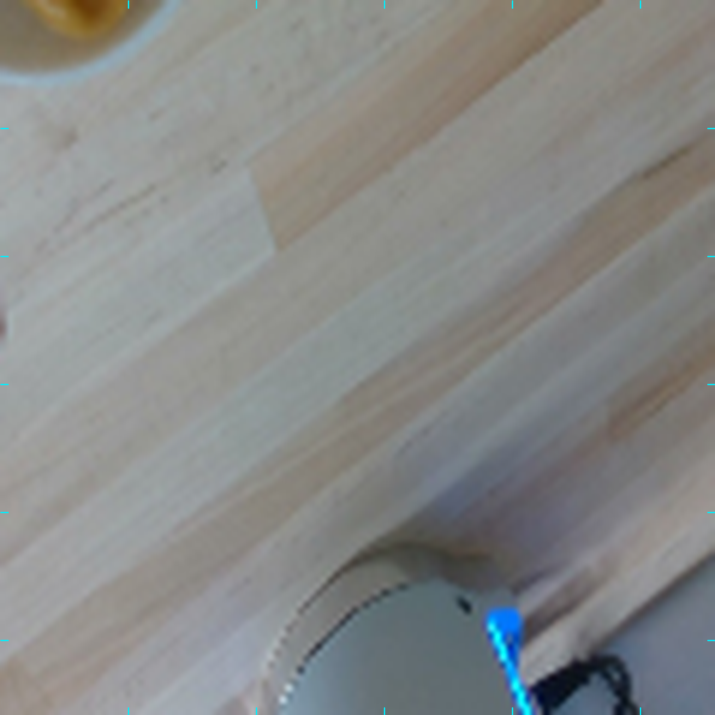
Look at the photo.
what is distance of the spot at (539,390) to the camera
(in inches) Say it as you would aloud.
sixteen inches

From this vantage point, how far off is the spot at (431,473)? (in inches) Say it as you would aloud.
sixteen inches

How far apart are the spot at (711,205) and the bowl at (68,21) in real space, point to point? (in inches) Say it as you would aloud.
thirteen inches

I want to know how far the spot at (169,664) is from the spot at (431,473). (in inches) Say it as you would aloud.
six inches

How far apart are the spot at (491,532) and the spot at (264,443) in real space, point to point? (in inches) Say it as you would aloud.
six inches

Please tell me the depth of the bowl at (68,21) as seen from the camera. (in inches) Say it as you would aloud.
eight inches

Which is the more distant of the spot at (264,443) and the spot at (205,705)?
the spot at (205,705)

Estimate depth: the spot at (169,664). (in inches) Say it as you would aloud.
fifteen inches

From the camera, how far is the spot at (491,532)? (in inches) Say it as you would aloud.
eighteen inches

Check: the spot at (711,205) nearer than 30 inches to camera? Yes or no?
yes

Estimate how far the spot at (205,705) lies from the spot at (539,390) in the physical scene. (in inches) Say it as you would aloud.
nine inches

